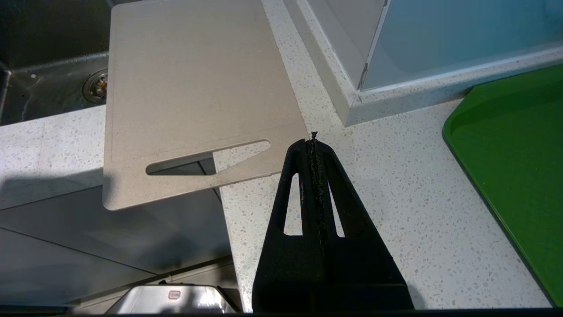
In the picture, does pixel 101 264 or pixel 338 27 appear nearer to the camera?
pixel 338 27

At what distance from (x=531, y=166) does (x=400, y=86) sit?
0.601 ft

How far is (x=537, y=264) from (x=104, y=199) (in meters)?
0.46

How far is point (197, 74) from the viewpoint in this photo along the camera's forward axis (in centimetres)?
40.1

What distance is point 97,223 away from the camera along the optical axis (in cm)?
49.0

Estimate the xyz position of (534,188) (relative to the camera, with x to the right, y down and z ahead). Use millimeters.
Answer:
(287, 35, 319)

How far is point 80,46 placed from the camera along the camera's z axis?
699 mm

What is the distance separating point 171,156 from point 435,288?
31.7 cm

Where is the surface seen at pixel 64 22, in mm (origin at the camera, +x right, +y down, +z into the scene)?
(-500, -310, 645)

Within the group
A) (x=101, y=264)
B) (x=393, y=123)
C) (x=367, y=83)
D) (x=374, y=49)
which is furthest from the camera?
(x=101, y=264)

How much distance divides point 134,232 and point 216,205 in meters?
0.18

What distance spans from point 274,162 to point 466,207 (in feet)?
0.72

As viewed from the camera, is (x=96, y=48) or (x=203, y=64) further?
(x=96, y=48)

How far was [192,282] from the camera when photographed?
3.479ft

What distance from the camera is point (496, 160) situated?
0.34 metres

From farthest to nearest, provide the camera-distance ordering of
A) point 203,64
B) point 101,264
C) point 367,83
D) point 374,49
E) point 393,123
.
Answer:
point 101,264, point 203,64, point 393,123, point 367,83, point 374,49

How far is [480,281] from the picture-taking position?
27.1cm

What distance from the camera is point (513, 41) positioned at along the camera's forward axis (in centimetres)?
32.8

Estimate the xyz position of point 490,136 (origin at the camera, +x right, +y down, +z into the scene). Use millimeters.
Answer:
(265, -27, 357)

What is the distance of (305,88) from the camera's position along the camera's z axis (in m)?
0.39

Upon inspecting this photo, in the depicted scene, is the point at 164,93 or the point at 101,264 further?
the point at 101,264

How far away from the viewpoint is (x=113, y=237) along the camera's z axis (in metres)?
0.56

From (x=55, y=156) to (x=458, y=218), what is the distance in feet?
1.58
